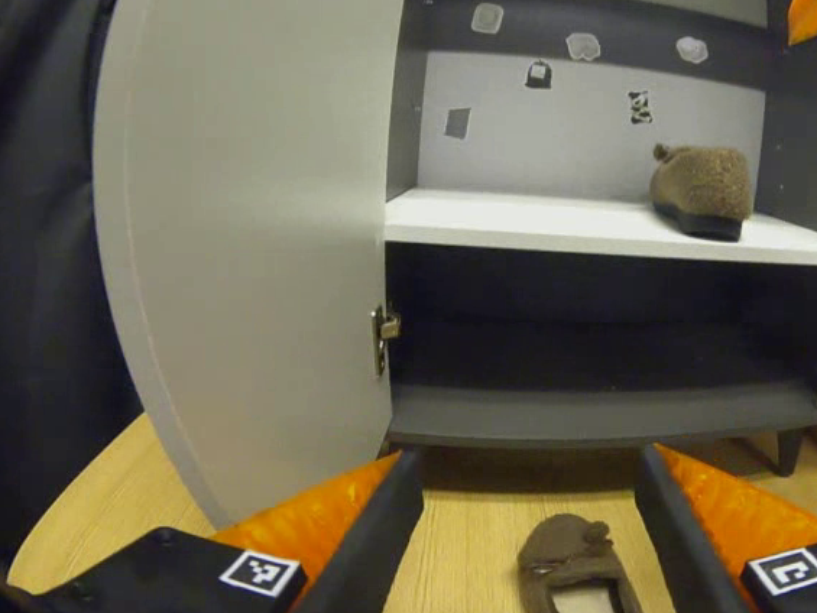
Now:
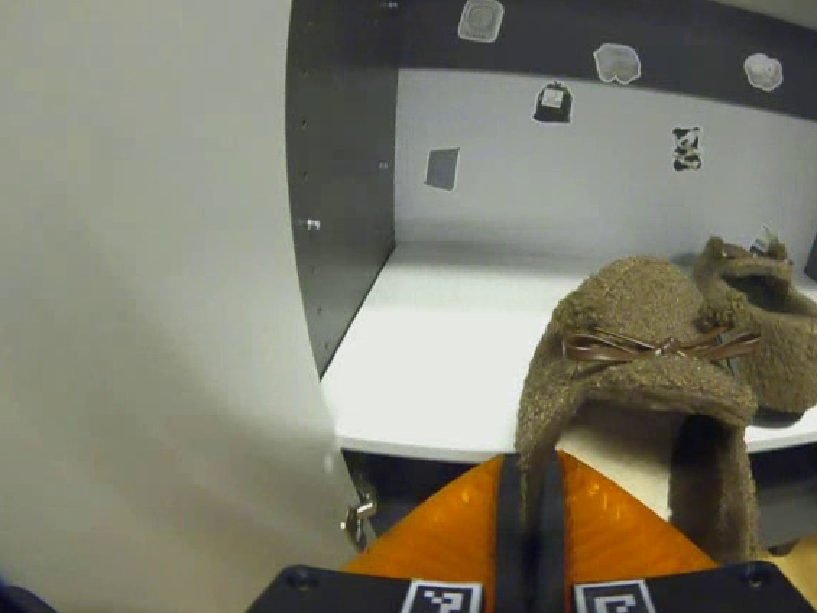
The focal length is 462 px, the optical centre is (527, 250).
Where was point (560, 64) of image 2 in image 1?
[542, 49]
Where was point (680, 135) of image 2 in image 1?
[634, 97]
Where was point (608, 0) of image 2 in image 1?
[576, 4]
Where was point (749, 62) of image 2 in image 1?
[680, 43]
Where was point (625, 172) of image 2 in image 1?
[593, 125]
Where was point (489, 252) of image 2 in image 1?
[491, 188]
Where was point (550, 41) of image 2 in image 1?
[535, 33]
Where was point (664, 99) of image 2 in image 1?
[620, 71]
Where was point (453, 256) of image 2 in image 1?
[462, 189]
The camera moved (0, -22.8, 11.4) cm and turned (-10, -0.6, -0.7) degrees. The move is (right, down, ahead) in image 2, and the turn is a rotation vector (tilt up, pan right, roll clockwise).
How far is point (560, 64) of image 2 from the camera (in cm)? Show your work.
Match in image 1: (542, 49)
Lens distortion: too large to triangulate
Depth ≈ 45.3 cm
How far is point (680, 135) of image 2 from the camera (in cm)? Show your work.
Match in image 1: (634, 97)
Lens distortion: too large to triangulate
Depth ≈ 49.3 cm
